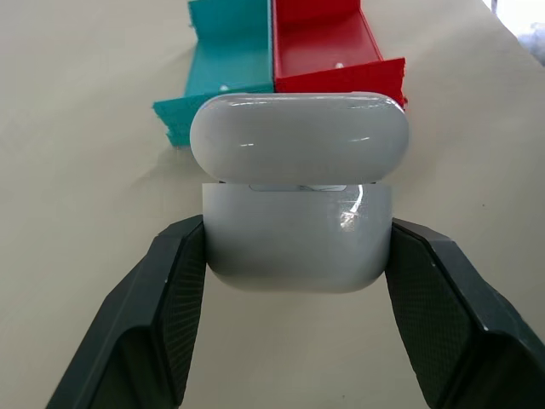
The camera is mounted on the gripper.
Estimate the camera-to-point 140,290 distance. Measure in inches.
Approximately 2.5 in
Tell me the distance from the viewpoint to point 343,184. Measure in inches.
Approximately 3.3 in
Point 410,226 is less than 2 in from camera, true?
No
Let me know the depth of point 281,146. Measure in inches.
Approximately 3.1 in
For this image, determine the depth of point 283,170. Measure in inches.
Approximately 3.2 in
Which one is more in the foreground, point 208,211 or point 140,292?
Point 140,292
